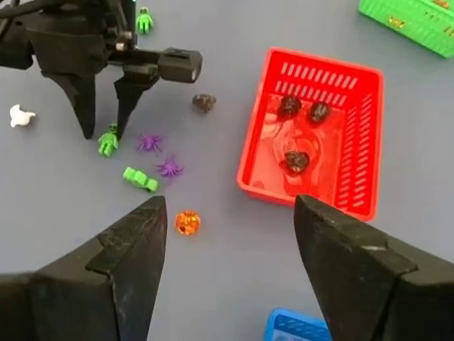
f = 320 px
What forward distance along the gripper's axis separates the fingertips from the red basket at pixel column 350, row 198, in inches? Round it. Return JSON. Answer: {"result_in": 6}
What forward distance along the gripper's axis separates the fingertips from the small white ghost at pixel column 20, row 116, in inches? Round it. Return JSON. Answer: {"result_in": 9}
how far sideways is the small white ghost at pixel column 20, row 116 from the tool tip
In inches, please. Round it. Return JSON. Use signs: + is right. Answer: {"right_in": -8}
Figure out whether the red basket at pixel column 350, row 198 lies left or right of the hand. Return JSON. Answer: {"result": "right"}
